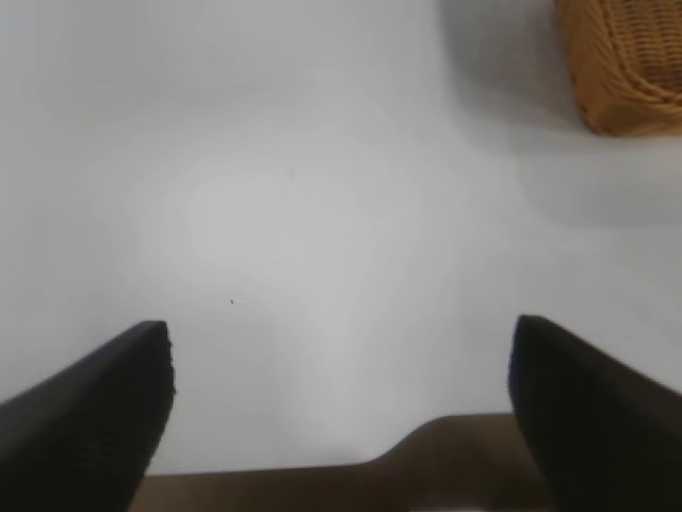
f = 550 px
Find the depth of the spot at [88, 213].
36.0 centimeters
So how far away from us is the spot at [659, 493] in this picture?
7.2 centimeters
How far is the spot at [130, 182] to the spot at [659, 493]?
35.7 centimeters
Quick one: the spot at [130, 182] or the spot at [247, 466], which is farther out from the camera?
The spot at [130, 182]
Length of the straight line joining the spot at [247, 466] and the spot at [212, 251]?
13.2 centimeters
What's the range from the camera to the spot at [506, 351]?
34.5 centimeters
